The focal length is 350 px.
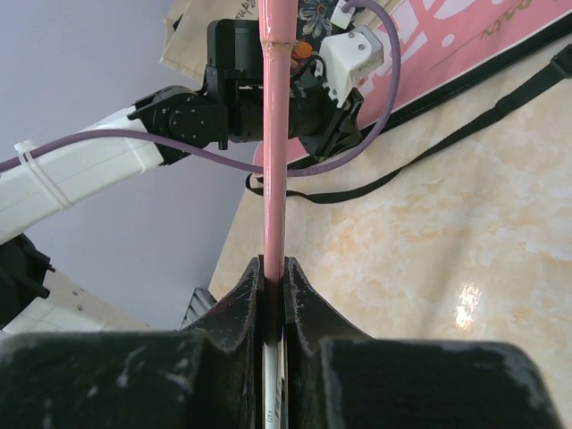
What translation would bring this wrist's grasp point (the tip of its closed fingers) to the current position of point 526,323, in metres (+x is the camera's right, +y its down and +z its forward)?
(0.196, 0.065, 0.128)

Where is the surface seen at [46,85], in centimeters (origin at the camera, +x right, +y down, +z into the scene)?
(-42.0, -23.2, 60.8)

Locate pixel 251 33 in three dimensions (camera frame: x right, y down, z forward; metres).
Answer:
(-0.032, -0.171, 0.323)

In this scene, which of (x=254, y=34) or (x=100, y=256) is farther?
(x=100, y=256)

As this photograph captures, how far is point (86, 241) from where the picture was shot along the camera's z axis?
0.690 m

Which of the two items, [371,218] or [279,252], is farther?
[371,218]

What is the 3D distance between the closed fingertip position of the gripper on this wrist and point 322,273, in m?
0.350

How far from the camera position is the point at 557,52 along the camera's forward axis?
317mm

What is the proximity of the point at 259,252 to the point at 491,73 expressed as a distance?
0.443 metres

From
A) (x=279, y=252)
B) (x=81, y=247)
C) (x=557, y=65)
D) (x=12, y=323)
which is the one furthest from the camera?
(x=81, y=247)

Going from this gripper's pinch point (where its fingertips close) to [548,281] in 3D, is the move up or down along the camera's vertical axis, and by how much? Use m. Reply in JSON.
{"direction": "down", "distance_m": 0.031}

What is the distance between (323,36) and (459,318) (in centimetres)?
49.3

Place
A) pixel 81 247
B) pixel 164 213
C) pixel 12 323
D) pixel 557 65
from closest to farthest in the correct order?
pixel 557 65 → pixel 12 323 → pixel 81 247 → pixel 164 213

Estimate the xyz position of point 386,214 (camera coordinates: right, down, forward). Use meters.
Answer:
(0.123, -0.004, 0.429)

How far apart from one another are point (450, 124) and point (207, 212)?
0.558 metres

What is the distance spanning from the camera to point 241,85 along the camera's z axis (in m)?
0.347

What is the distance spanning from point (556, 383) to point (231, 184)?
2.237 ft

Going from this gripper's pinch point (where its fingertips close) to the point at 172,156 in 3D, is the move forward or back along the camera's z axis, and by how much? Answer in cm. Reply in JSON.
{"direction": "forward", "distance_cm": 19.1}

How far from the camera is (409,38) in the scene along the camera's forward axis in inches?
18.64

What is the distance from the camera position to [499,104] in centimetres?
34.7

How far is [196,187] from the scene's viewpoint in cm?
77.9

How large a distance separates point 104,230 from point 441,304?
2.086 feet

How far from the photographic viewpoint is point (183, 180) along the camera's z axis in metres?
0.762

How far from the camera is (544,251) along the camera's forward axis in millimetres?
282

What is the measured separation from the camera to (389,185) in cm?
43.8

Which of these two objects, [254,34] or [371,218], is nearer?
[254,34]

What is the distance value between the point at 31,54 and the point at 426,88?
638mm
